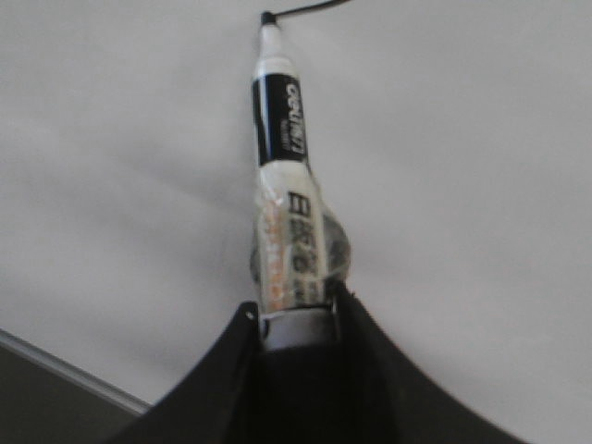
camera-to-marker at pixel (x=282, y=138) distance (cm):
13.7
the spot at pixel (x=226, y=314) camera range (cm):
22.9
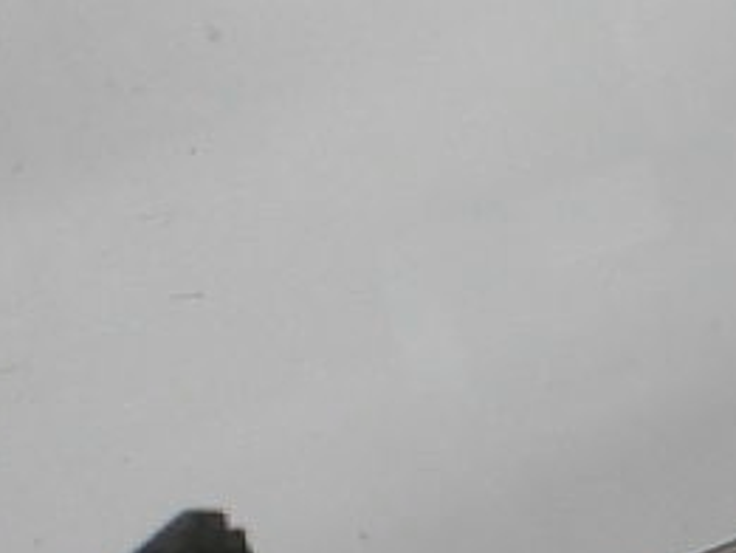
camera-to-spot at pixel (x=590, y=430) distance (cm):
41.3
the spot at pixel (x=136, y=300) camera range (cm):
36.1
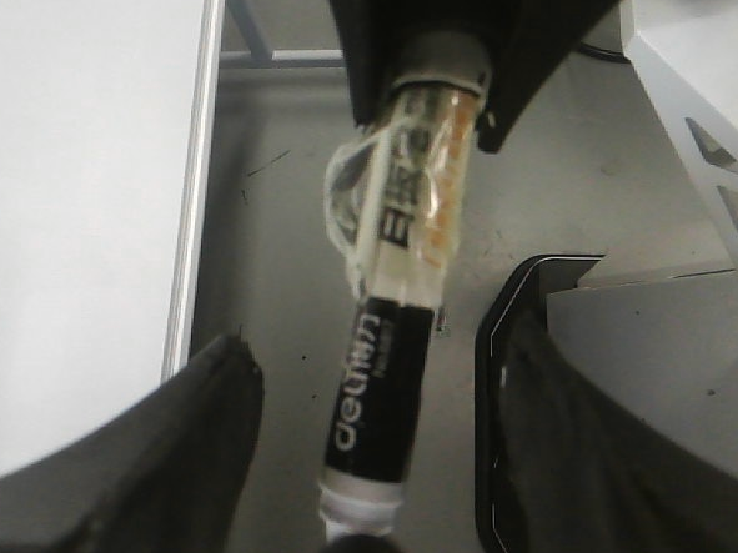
camera-to-white bracket at pixel (x=718, y=117) distance (cm):
39.6
the spot at pixel (x=649, y=6) camera range (cm):
40.3
